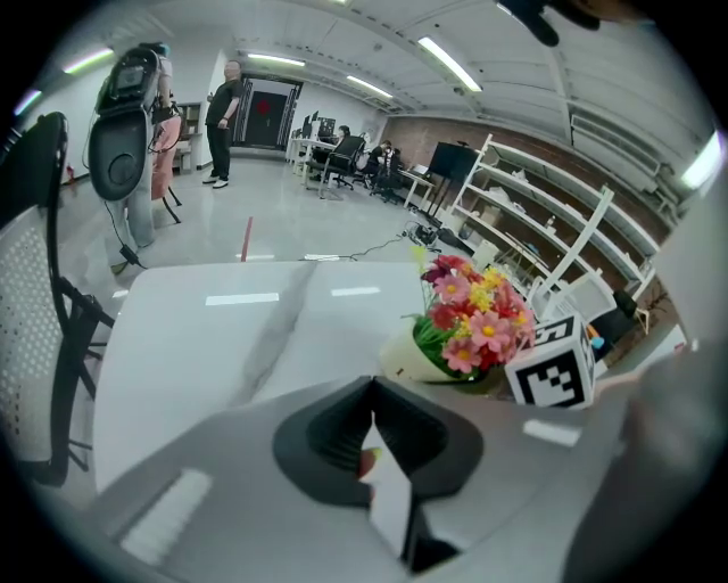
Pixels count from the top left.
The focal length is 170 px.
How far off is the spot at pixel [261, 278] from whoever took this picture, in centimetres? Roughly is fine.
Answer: ~29 cm.
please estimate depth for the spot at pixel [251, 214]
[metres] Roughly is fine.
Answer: ~1.30 m.
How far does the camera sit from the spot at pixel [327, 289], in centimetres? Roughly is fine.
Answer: ~33 cm.
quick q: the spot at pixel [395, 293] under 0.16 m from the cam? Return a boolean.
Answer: False
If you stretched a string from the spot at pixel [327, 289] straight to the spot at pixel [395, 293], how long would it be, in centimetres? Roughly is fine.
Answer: ~16 cm.
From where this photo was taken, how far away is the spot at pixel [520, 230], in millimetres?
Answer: ~2173 mm.
